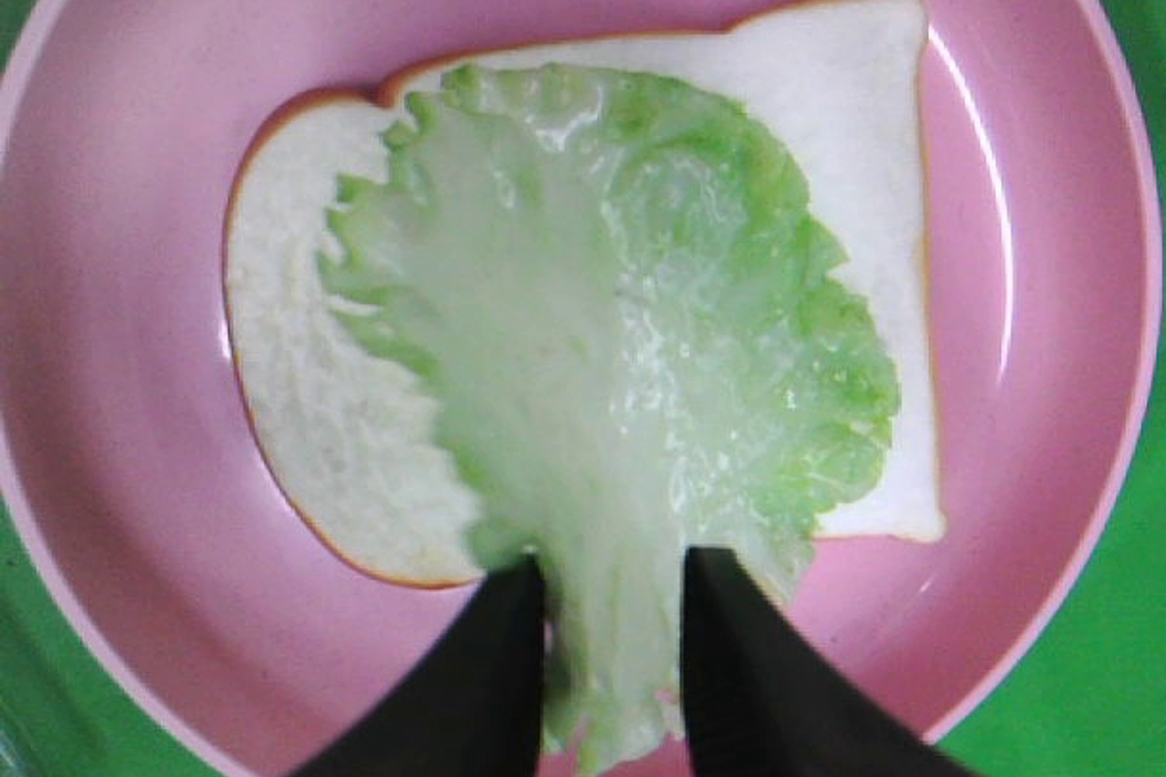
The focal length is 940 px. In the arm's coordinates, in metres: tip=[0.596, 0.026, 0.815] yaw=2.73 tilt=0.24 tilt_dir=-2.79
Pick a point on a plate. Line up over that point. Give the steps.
Plate: at (156, 58)
Where the gripper would land: (539, 452)
Offset right in the picture: about -0.066 m
Offset up in the picture: about 0.073 m
Picture right, in the arm's axes = (cos(yaw), sin(yaw)) = (cos(2.73), sin(2.73)) = (-0.916, 0.400)
Picture up, in the arm's axes = (-sin(yaw), cos(yaw)) = (-0.400, -0.916)
Move = offset right * picture right + offset up * picture up = -0.066 * (-0.916, 0.400) + 0.073 * (-0.400, -0.916) = (0.031, -0.093) m
Target = tip + move = (0.596, 0.026) + (0.031, -0.093) = (0.627, -0.067) m
Distance to move = sqrt(0.031^2 + (-0.093)^2) = 0.098 m
Lined up to begin with (within 0.02 m)? 0.098 >= 0.02, so no
